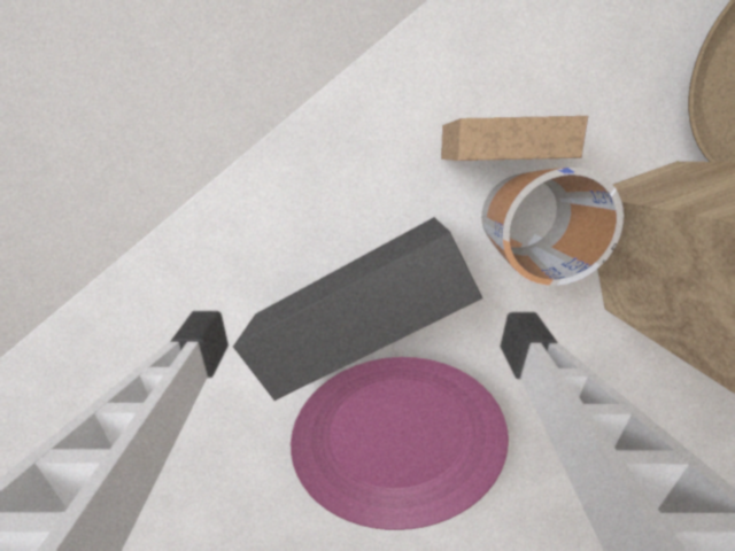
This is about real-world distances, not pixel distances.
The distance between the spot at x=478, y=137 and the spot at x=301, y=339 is 172 millimeters.
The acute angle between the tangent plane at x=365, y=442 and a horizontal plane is 0 degrees.
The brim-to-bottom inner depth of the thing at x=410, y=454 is 18 millimeters.
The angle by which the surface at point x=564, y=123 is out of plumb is 89 degrees.
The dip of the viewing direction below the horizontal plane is 71 degrees.
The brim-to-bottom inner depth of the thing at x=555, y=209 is 60 millimeters.
